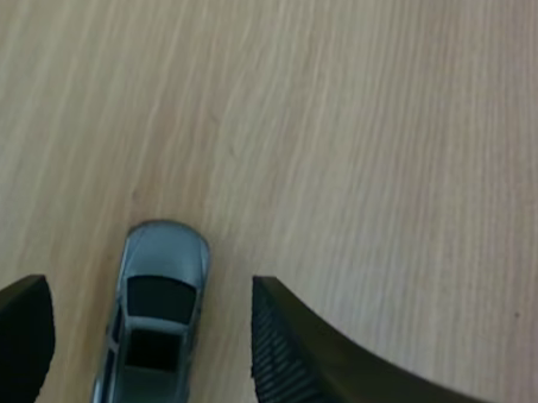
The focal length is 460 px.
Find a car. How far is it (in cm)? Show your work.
Location: (152, 348)
Opposite edges: (107, 330), (192, 344)
Apparent size = √((192 − 107)² + (344 − 330)²) = 86 px
True size ≈ 2.4 cm
Distance = focal length × true size ÷ apparent size = 460 × 2.4 ÷ 86 = 12.8 cm
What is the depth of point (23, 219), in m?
0.148
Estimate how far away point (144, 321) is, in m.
0.127
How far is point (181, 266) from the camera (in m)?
0.135
